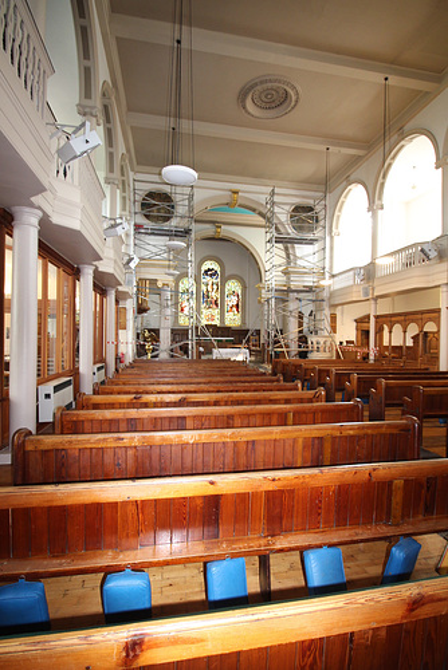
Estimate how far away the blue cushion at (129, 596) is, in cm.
106.0
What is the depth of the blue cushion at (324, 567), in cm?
128.1
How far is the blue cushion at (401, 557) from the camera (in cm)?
130.3
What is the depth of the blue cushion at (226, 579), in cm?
120.1
